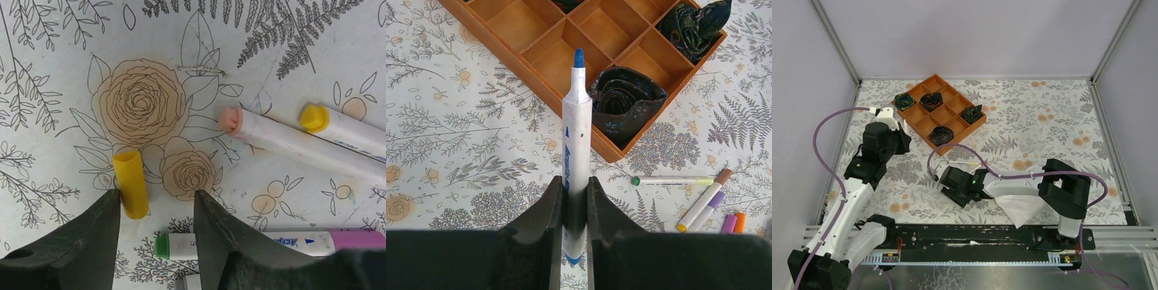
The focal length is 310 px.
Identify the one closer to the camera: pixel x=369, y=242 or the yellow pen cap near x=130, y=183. the yellow pen cap near x=130, y=183
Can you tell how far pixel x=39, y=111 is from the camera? approximately 13.0 centimetres
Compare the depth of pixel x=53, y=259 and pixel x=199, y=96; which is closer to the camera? pixel x=53, y=259
